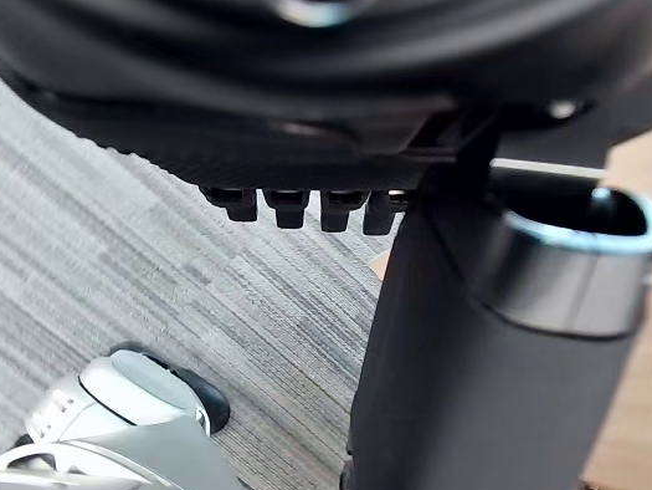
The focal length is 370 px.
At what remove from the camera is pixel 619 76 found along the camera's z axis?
43 millimetres

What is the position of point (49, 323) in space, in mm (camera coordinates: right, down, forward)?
(-376, 107, 484)

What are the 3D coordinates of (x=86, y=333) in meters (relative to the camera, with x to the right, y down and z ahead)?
(-0.333, 0.123, 0.496)

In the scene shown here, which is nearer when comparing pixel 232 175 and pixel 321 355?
pixel 232 175

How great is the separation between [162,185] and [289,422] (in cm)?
42.2

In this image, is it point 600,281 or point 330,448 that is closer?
point 600,281

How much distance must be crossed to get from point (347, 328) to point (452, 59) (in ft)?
2.00

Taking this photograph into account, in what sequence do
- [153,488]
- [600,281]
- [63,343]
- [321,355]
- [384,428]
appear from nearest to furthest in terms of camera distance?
[600,281] < [384,428] < [153,488] < [63,343] < [321,355]

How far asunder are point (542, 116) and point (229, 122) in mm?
39

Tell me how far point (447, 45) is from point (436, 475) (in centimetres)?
5.6

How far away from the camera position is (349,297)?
64.6 centimetres

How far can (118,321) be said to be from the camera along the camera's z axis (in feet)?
1.69

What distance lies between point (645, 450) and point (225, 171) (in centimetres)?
53.7

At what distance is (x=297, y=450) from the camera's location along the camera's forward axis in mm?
547

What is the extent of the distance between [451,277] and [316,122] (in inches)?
1.11

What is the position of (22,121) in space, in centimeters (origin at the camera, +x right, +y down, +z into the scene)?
(-44.2, -18.0, 54.2)

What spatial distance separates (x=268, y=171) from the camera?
0.234ft

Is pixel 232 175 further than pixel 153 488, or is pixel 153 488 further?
pixel 153 488

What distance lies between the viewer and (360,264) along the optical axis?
67.1cm

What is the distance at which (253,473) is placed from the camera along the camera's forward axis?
0.52m

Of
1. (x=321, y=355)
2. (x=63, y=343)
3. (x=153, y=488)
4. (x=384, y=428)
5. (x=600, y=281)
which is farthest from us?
(x=321, y=355)

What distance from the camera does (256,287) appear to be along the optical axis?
59.4cm

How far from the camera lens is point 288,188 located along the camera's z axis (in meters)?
0.09
